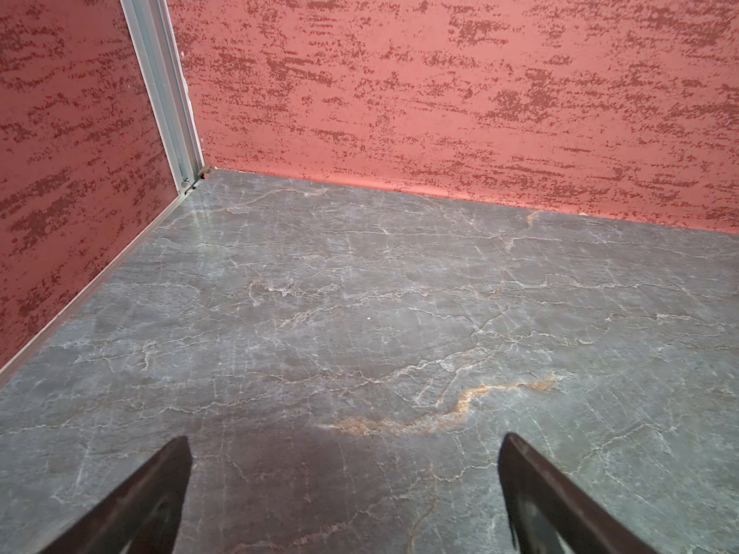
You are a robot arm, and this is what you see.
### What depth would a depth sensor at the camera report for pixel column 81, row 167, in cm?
28.3 cm

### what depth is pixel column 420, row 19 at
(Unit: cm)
33.4 cm

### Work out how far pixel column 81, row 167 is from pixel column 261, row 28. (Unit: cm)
23.8 cm

